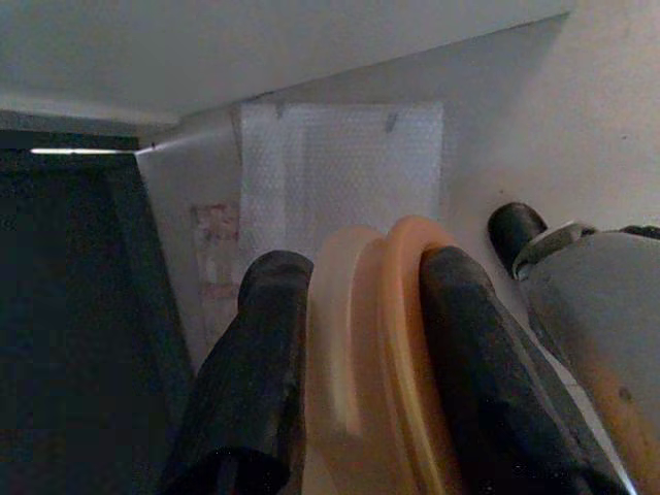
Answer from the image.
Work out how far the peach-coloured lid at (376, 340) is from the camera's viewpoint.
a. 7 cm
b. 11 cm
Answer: a. 7 cm
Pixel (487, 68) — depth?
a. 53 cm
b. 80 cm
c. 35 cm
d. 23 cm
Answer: a. 53 cm
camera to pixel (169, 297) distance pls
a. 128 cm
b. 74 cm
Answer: b. 74 cm
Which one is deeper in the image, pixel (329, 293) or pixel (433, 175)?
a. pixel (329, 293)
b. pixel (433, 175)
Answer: b. pixel (433, 175)
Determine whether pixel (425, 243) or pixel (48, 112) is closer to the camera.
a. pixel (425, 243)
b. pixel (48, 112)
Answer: a. pixel (425, 243)
